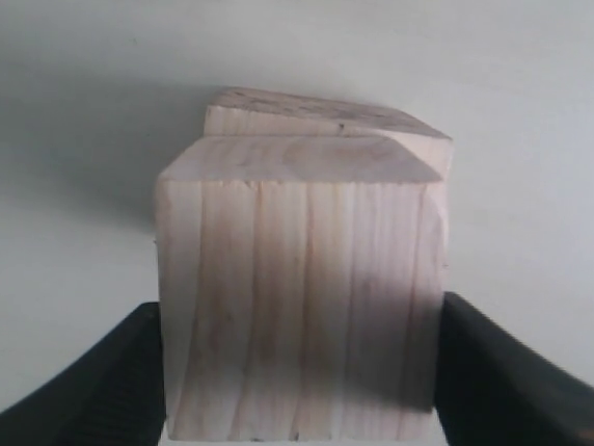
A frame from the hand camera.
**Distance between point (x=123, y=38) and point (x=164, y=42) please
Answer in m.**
0.019 meters

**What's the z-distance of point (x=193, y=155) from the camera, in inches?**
5.0 inches

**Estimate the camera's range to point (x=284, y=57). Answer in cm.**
22.9 centimeters

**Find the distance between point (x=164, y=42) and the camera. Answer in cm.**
22.7 centimeters

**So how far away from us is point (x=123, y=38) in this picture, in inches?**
8.9 inches

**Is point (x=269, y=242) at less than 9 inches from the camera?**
yes

